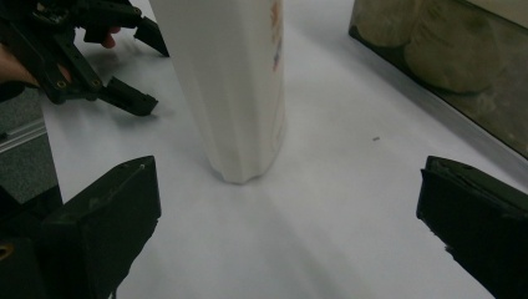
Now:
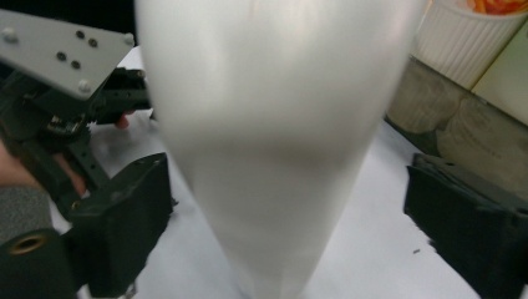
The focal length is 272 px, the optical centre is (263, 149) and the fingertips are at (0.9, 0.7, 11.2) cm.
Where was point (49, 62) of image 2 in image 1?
out of view
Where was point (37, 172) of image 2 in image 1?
[24, 52]
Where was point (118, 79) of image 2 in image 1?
out of view
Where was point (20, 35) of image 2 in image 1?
out of view
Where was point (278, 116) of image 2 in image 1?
out of view
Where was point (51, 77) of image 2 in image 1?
out of view
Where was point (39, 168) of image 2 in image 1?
[25, 47]
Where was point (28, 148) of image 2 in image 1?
[14, 28]
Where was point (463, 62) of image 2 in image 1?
out of view
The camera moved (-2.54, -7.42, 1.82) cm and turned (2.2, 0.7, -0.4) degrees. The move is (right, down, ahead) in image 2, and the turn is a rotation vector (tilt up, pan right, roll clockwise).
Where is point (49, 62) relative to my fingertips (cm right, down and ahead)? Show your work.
In image 1: out of view, so can't triangulate
Depth ≈ 14.1 cm
Right of the camera ≈ -11.3 cm
Down from the camera ≈ -4.5 cm
Offset = (right, down, depth) - fingertips = (-11.3, -4.5, 14.1) - (0.9, 0.7, 11.2) = (-12.2, -5.2, 2.9) cm
Between the fingers? no
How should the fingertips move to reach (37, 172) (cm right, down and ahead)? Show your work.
In image 1: (24, 52)
Lens distortion: small
With the camera's turn undone = (24, 52) rotated by (-2.2, -0.7, 0.4) degrees = (22, 61)
Parallax in y = 61 - 172 = -111 px
Pixels from centre = 61 - 149 = -88 px
Depth = (focal length * move down - pixels from centre * move ahead) / parallax = (272 * (-7.42) - (-88) * 1.82) / (-111) = (-2018.24 - (-160.16)) / (-111) = -1858.08 / (-111) = 16.7 cm
Right of the camera ≈ -14.0 cm
Down from the camera ≈ 1.5 cm
Offset = (right, down, depth) - fingertips = (-14.0, 1.5, 16.7) - (0.9, 0.7, 11.2) = (-14.9, 0.8, 5.5) cm
Between the fingers? no
